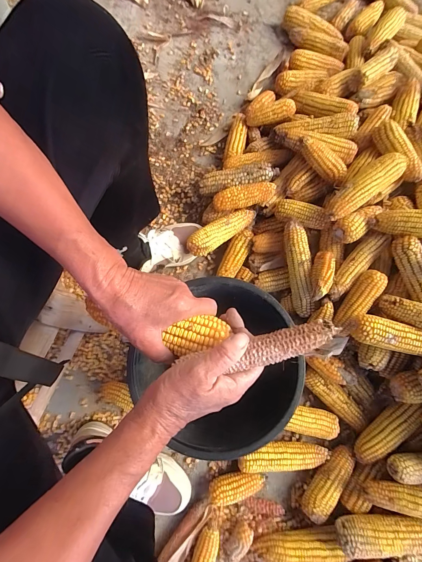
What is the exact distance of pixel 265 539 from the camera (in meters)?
0.513

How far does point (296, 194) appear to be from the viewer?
0.598 meters

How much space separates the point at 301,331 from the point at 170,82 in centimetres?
80.6

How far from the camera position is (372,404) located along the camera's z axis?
1.809ft

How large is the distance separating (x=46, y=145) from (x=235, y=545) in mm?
687

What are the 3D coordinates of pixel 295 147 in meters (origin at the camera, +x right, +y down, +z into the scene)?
(0.181, -0.287, 0.595)

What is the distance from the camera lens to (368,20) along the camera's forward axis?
79.5 centimetres

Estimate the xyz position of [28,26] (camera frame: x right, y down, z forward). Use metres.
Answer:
(-0.147, -0.205, 0.224)

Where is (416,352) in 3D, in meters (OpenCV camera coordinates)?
(0.339, 0.119, 0.460)

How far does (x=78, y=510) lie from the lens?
0.195 metres

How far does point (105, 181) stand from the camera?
0.299 m

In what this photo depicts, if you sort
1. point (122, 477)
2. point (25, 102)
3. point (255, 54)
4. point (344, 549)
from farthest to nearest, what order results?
point (255, 54) → point (344, 549) → point (25, 102) → point (122, 477)

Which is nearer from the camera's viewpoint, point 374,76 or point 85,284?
point 85,284

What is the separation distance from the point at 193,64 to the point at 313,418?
0.940 m

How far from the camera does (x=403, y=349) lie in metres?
0.462

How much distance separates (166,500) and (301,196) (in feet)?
2.133

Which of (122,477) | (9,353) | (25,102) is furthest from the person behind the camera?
(9,353)

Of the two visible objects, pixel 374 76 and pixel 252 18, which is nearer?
pixel 374 76

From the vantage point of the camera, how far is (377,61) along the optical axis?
0.654 m

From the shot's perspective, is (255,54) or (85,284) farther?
(255,54)

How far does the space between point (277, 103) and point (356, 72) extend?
0.196m

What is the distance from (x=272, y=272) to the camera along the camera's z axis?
0.599m

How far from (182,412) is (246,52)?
0.960 m
